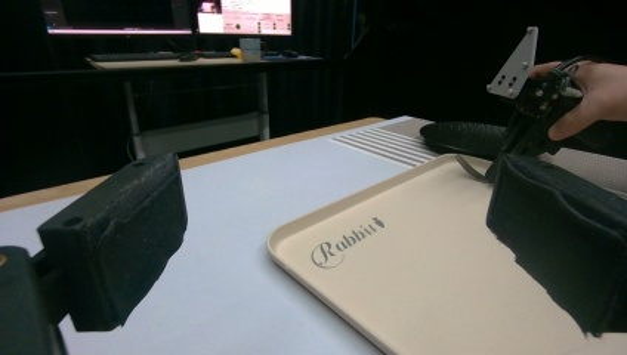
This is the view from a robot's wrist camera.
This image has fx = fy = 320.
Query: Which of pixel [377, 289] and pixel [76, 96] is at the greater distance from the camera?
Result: Pixel [76, 96].
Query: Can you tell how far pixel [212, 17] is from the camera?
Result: 142 cm.
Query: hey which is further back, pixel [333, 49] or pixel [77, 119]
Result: Pixel [333, 49].
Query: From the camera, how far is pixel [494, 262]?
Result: 29 cm.
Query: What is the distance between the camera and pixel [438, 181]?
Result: 45 cm.
